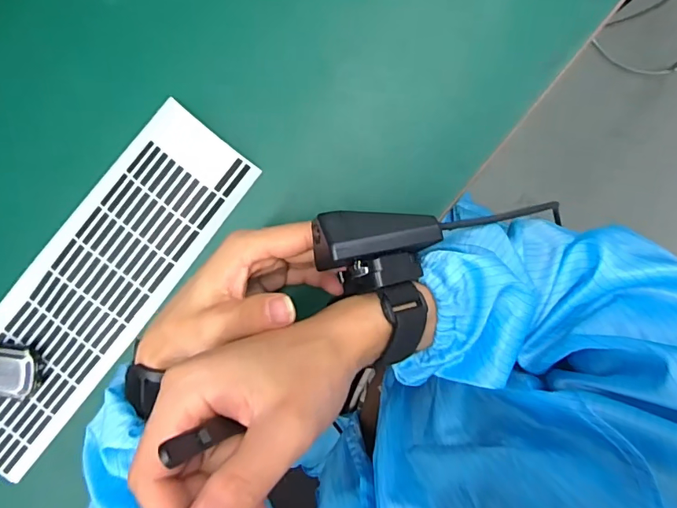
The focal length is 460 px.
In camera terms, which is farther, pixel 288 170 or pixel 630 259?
pixel 288 170

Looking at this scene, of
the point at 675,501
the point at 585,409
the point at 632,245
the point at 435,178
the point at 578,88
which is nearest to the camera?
the point at 675,501

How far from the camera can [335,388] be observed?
0.690ft

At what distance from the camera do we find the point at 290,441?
18.5cm

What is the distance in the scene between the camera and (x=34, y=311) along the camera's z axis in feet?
1.237

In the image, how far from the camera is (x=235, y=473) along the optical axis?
17.6cm

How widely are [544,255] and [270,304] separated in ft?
0.586

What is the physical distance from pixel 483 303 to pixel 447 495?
0.133m

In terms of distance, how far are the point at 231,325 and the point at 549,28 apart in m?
0.315

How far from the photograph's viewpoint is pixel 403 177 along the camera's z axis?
35.7 centimetres

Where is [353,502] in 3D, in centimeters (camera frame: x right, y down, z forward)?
(1.1, 18.0, 33.4)

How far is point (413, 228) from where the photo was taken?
0.257 m

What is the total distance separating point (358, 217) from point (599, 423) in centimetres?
17.0

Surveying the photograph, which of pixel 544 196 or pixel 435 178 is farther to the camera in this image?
pixel 544 196

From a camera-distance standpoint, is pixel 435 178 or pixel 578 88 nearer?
pixel 435 178

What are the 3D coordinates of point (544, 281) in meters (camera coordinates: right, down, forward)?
(0.131, 0.017, 0.284)

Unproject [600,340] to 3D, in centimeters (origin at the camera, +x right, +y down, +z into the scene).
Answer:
(14.9, 4.9, 25.3)

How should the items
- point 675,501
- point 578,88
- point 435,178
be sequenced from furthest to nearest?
point 578,88 → point 435,178 → point 675,501

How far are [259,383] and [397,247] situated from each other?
0.102 meters

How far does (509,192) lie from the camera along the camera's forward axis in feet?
3.685

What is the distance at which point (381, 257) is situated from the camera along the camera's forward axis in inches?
9.74

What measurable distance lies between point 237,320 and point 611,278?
21.7 centimetres

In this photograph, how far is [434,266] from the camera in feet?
0.868
